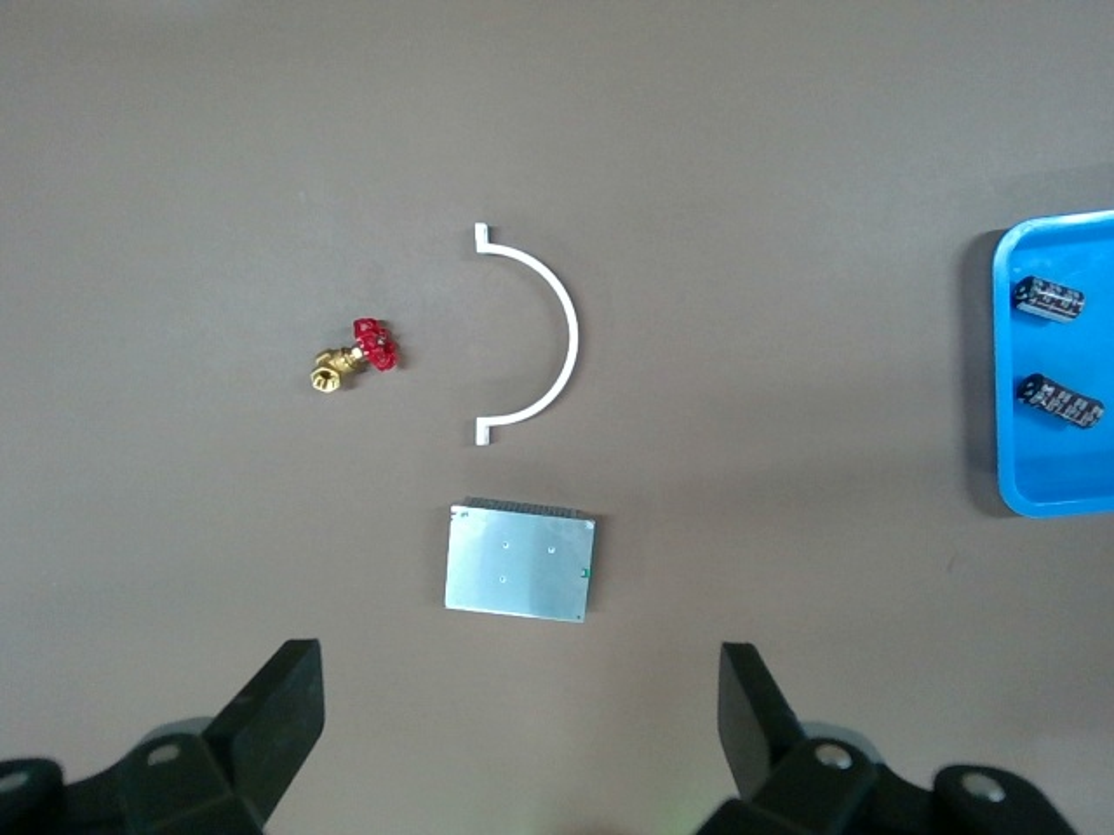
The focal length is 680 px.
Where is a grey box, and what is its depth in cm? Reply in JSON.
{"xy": [519, 557], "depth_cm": 61.6}
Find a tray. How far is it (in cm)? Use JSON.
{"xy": [1053, 461], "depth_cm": 62.2}
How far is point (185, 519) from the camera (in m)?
0.66
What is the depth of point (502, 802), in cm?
69.1
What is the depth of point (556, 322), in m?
0.62
